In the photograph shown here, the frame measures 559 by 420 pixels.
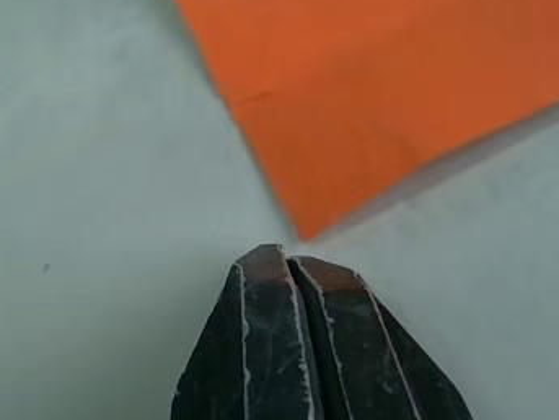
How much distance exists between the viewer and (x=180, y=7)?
133 mm

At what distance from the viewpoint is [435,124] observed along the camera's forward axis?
10.8cm

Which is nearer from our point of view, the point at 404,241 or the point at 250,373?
the point at 250,373

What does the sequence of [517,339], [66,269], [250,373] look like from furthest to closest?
[66,269], [517,339], [250,373]

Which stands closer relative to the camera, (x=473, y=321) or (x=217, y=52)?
(x=473, y=321)

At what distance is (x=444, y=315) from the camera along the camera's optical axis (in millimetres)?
98

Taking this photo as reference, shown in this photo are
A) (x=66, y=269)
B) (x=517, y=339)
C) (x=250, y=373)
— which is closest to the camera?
(x=250, y=373)

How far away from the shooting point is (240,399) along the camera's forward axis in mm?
63

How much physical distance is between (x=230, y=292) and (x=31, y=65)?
88mm

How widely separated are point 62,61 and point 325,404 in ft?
0.34

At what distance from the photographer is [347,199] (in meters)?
0.11

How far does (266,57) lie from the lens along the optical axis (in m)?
0.12

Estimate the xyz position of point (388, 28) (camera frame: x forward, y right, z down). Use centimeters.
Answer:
(11.6, 2.0, -3.3)

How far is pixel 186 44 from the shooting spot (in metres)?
0.13

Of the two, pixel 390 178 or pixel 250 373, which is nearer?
pixel 250 373

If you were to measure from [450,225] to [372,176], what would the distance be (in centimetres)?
1.5

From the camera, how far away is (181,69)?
0.13 meters

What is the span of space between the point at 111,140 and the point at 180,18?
0.03 m

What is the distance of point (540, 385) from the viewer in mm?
91

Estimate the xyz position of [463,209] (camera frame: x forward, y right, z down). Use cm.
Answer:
(10.3, 2.9, 0.0)

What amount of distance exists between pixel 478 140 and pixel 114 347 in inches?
2.77

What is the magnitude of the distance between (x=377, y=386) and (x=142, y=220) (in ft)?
0.21

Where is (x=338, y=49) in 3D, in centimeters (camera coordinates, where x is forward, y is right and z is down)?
(11.7, 1.1, -3.0)
